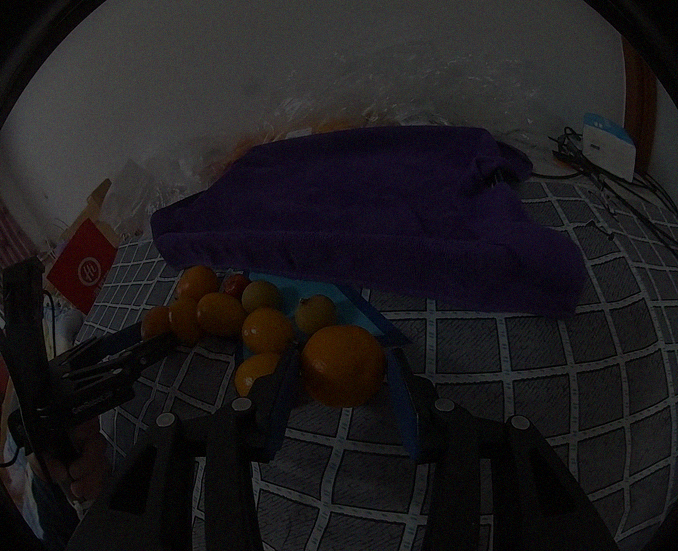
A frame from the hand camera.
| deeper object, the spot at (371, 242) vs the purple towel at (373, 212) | purple towel at (373, 212) |
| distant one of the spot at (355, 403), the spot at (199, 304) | spot at (199, 304) |
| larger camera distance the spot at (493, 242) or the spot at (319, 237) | spot at (319, 237) |
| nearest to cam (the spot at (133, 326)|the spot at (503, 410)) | spot at (503, 410) |
